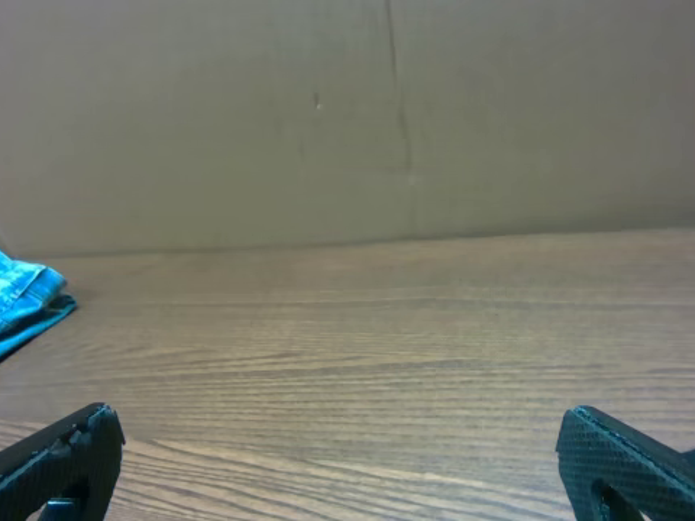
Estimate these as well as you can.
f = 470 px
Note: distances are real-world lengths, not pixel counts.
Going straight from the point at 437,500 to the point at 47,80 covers 74.3 cm.
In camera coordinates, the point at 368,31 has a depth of 51.8 cm.
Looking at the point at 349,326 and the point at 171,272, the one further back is the point at 171,272.
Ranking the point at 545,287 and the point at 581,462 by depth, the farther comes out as the point at 545,287.
